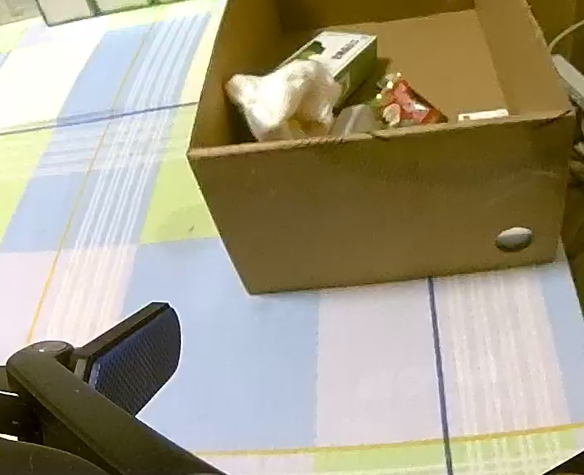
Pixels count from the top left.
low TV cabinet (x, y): not in the image
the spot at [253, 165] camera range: 338 mm
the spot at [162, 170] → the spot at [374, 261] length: 233 mm
